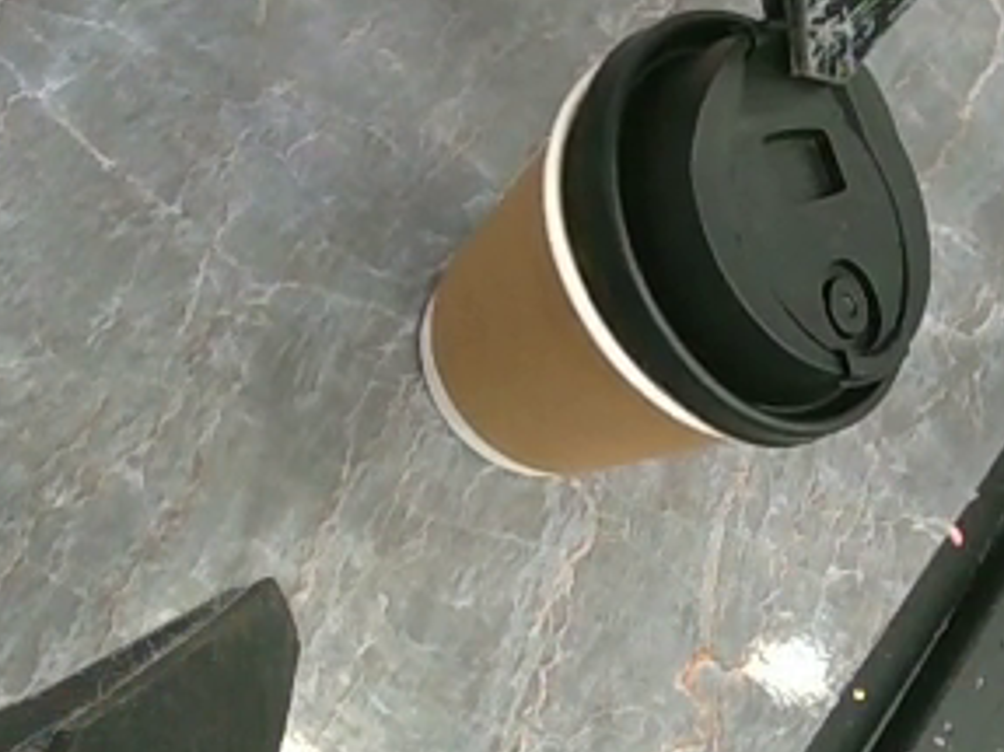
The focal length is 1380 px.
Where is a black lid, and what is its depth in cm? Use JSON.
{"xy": [736, 194], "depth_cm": 25.6}
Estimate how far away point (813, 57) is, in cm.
26.0
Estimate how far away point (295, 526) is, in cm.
31.0
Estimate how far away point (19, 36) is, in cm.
30.5
